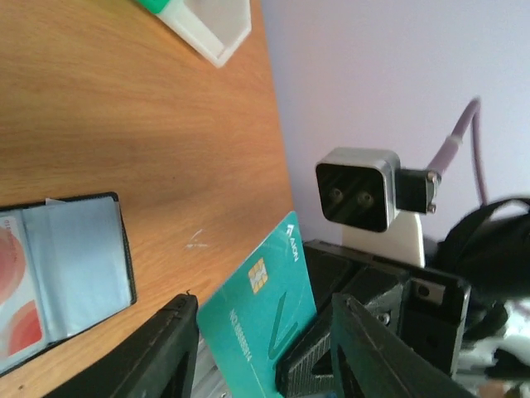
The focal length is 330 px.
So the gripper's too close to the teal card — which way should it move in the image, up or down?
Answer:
Up.
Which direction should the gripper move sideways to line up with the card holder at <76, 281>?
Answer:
Left.
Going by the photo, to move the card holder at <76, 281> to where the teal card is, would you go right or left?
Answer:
Right.
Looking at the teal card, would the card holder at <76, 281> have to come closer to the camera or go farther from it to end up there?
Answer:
Closer.
